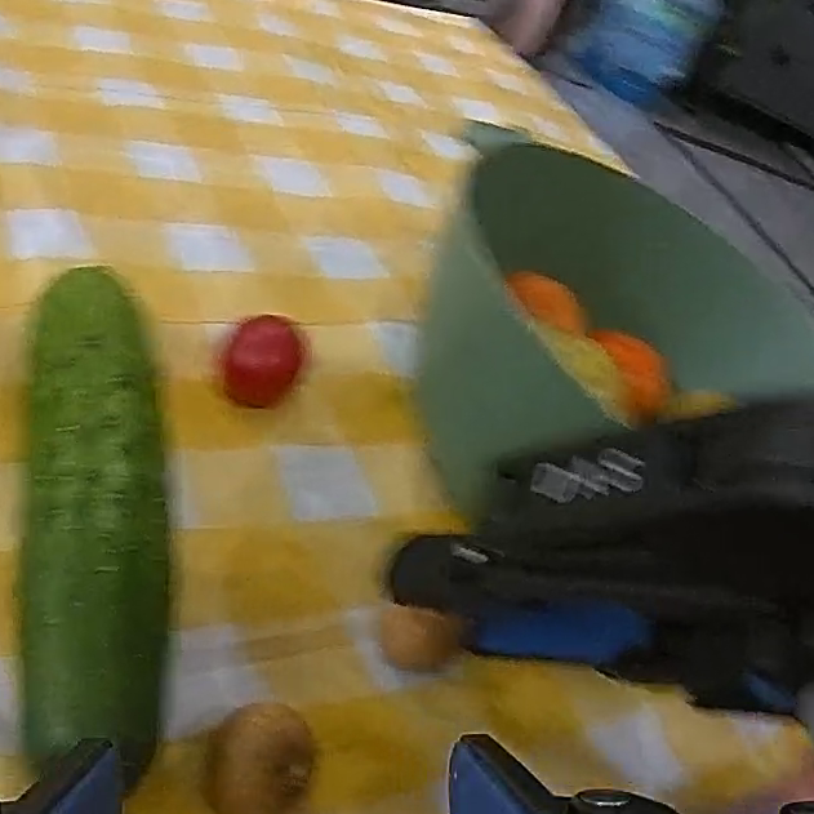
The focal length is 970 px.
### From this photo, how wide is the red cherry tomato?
2.4 cm

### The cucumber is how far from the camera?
19.6 cm

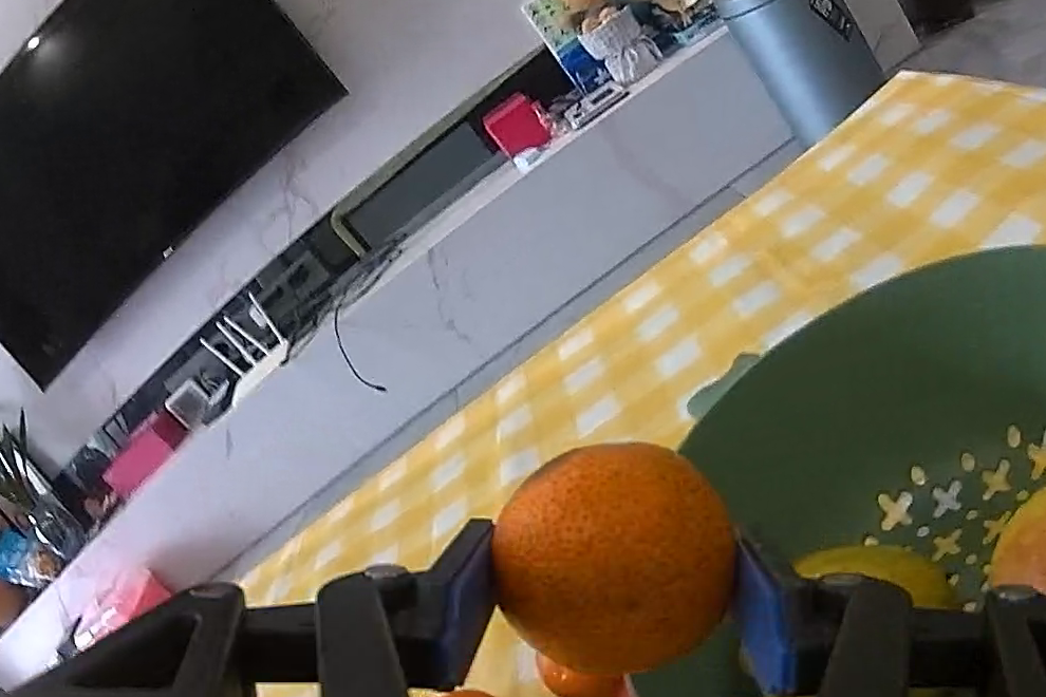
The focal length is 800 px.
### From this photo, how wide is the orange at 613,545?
3.7 cm

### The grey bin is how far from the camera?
143.1 cm

